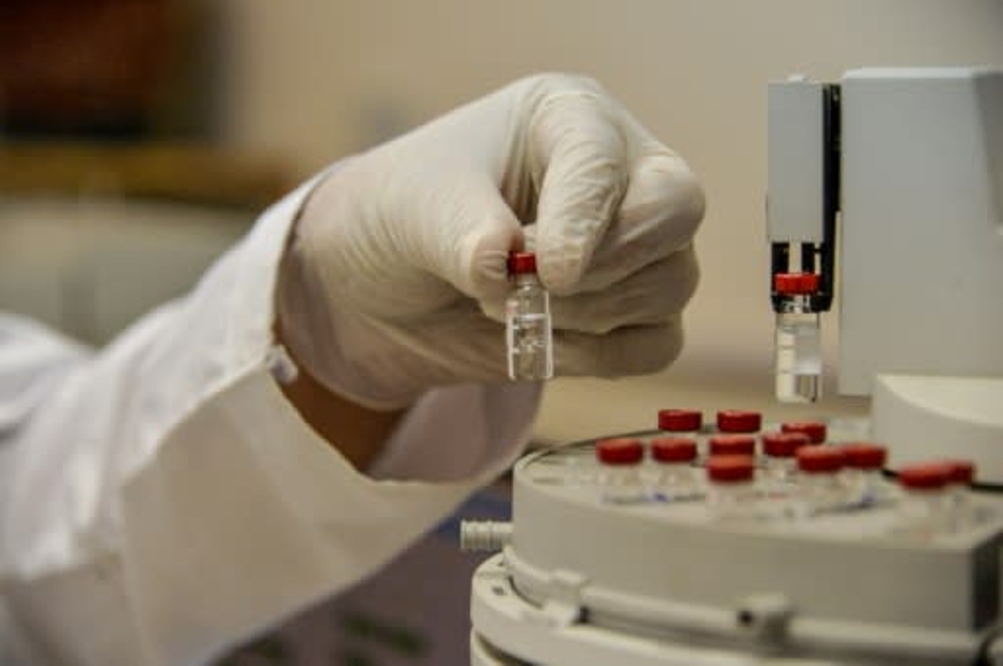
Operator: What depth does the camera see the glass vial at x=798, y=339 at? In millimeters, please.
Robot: approx. 510mm
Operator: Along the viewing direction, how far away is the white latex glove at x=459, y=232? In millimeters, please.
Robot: approx. 557mm
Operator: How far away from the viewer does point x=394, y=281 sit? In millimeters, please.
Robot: approx. 622mm
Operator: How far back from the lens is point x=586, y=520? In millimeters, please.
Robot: approx. 438mm
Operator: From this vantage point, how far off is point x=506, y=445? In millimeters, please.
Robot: approx. 673mm
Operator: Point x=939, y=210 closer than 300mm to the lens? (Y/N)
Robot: N
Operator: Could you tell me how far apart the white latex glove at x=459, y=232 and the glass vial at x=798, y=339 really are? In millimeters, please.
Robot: approx. 101mm
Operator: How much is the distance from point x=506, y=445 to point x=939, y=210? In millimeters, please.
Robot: approx. 214mm
